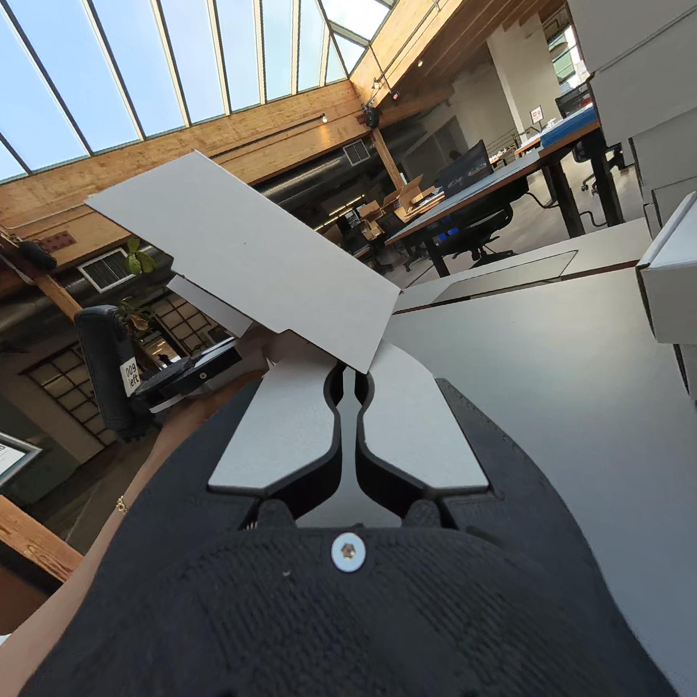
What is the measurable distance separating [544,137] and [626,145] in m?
1.35

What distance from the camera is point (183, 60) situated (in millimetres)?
4603

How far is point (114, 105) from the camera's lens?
4.42m

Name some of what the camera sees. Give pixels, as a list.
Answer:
- bare forearm (113, 528)

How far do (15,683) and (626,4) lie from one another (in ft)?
2.00

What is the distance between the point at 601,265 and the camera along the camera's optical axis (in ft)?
1.32

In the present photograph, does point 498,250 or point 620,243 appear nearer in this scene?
point 620,243

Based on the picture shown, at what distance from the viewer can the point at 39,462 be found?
4973 mm

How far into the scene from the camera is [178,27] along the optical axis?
4.29 metres

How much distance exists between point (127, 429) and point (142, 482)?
0.05m

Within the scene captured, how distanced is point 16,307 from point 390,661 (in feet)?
21.57

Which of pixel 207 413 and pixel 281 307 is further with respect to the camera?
pixel 207 413

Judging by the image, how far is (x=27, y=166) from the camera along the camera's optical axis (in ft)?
13.78

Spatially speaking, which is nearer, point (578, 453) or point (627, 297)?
point (578, 453)

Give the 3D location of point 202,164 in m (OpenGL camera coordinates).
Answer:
(-0.061, 0.077, -0.123)

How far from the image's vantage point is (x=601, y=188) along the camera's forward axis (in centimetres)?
153.9

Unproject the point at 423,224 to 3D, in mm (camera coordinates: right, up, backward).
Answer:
(525, 864, -2037)

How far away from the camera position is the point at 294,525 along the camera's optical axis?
5.7 cm
